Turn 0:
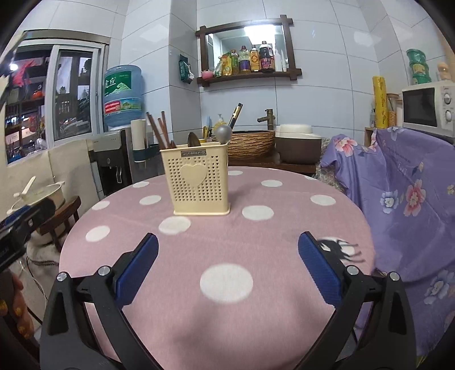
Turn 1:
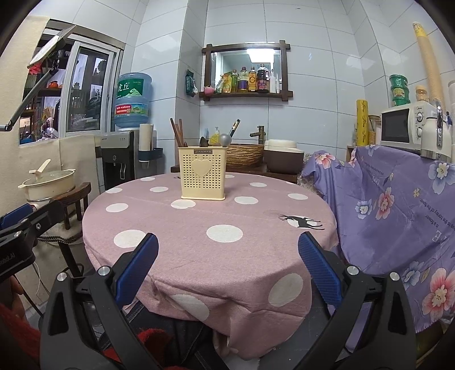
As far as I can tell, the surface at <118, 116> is 92.7 centimetres from the camera.
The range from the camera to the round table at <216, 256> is 26.2 centimetres.
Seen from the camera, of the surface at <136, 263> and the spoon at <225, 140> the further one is the spoon at <225, 140>.
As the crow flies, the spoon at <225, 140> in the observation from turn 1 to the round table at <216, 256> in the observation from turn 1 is 34.8 centimetres.
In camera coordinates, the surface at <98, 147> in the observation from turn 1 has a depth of 97.3 centimetres.
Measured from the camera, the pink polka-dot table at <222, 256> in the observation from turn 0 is 26.1 centimetres away.
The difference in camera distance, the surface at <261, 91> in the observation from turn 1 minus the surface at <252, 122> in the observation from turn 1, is -18.5 centimetres.
